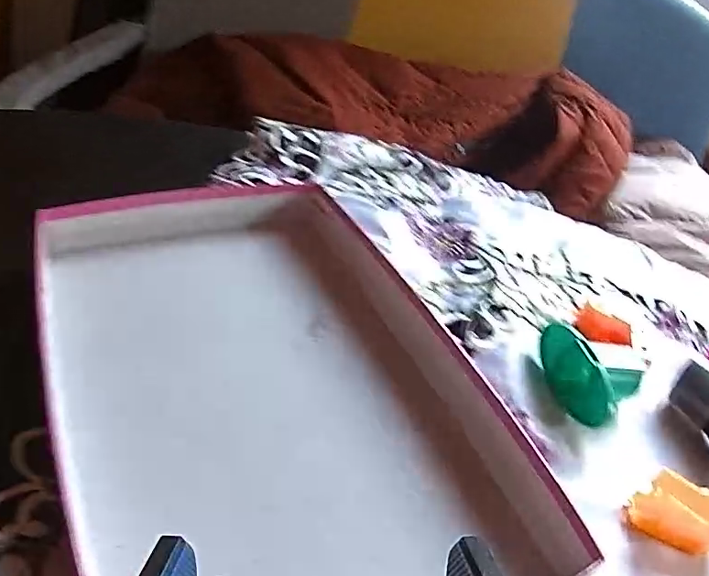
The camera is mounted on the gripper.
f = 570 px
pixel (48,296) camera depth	0.280 meters
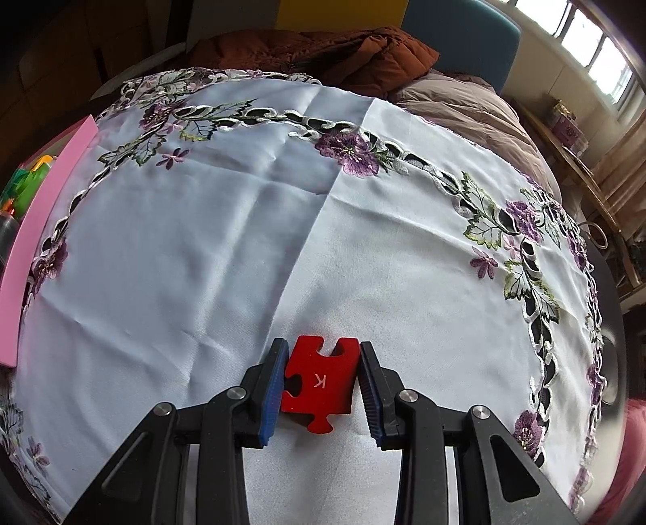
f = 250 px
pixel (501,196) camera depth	0.210 meters
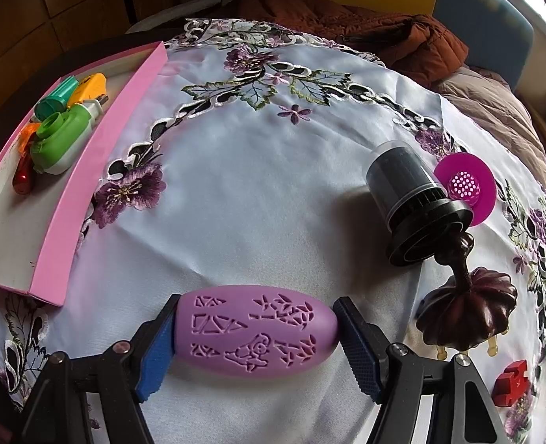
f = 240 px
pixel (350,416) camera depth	0.090 meters
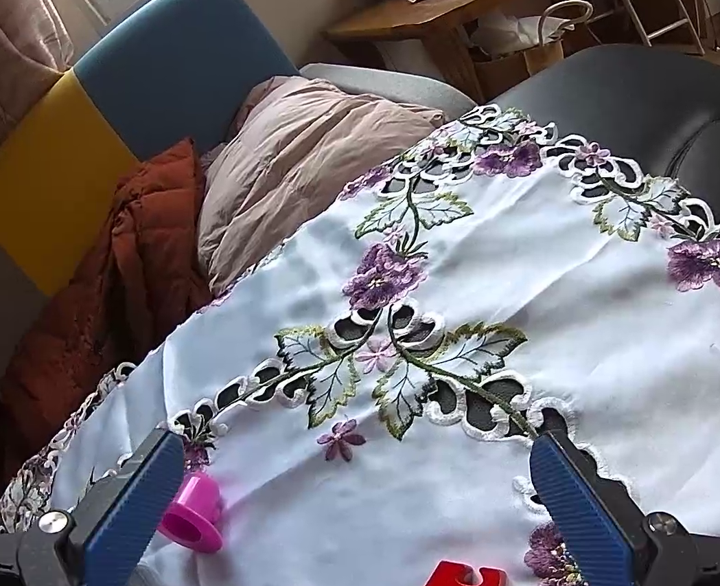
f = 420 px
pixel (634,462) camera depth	0.151 meters
